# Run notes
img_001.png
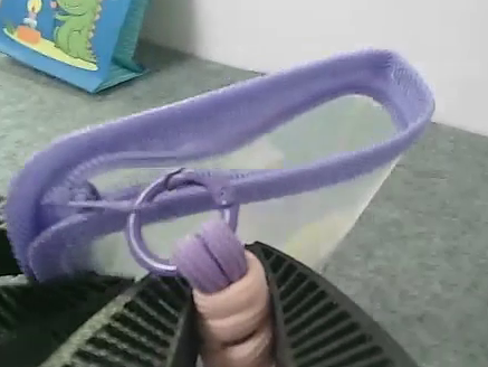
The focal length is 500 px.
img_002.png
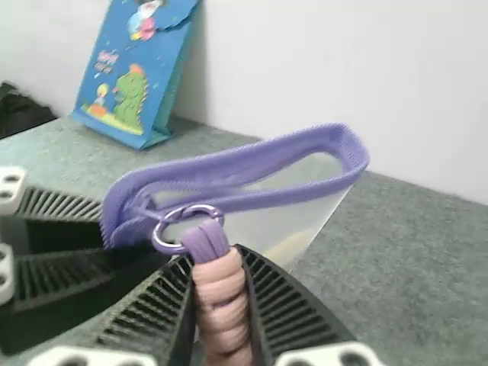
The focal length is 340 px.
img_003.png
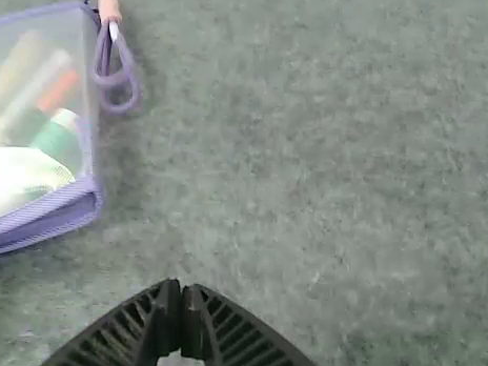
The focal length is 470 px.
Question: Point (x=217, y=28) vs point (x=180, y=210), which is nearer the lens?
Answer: point (x=180, y=210)

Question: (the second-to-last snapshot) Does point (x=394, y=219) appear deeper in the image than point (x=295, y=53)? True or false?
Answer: false

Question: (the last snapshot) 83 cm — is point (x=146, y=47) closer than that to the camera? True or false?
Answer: true

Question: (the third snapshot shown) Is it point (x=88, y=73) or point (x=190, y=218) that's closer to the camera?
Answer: point (x=190, y=218)

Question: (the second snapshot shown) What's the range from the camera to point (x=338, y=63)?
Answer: roughly 48.1 cm

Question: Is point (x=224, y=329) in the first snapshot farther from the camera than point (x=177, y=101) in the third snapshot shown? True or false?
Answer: false

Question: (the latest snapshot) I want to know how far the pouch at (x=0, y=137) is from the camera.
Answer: roughly 29.9 cm

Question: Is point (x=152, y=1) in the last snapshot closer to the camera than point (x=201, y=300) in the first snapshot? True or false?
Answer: false

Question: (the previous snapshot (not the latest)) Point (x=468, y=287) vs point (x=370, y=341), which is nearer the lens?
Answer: point (x=370, y=341)

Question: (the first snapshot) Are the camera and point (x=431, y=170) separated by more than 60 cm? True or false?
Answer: false

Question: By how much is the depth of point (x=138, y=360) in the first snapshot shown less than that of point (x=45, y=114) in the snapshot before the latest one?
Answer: 82.4 cm

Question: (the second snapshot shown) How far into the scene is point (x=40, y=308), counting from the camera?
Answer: roughly 11.7 cm

